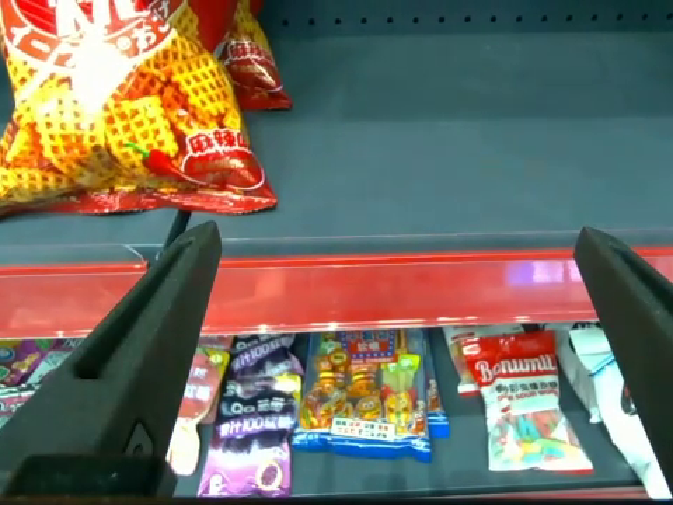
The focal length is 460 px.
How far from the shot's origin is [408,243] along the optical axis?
0.248 metres

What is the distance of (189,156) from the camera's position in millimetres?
246

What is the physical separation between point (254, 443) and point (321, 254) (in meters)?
0.396

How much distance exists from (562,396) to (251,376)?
0.412m

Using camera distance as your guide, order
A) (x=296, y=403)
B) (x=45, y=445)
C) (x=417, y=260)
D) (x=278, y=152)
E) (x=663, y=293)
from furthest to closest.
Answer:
1. (x=296, y=403)
2. (x=278, y=152)
3. (x=417, y=260)
4. (x=663, y=293)
5. (x=45, y=445)

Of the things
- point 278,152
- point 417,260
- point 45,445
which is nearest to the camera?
point 45,445

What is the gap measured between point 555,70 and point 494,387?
39.5 cm

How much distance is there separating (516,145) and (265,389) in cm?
44.2

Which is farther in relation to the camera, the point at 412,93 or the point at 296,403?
the point at 296,403

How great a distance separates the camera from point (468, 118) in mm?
336

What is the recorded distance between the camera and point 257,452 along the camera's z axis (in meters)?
0.552

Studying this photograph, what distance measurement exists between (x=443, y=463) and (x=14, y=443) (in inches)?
21.78

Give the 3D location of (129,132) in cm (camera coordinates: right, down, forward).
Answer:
(-10.3, -6.0, 23.7)

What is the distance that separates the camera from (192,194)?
0.856ft

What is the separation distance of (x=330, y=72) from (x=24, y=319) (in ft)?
0.964

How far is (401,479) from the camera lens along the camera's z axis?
0.531 meters

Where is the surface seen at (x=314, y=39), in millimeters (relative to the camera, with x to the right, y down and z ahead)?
(-21, -210, 457)

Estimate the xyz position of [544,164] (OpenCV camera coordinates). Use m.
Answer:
(0.136, -0.057, 0.290)

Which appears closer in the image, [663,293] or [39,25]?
[663,293]

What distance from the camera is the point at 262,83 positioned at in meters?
0.343

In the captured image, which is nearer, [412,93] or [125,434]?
[125,434]

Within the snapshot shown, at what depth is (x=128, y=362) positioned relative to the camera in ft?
0.265

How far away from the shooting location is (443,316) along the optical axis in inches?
9.40
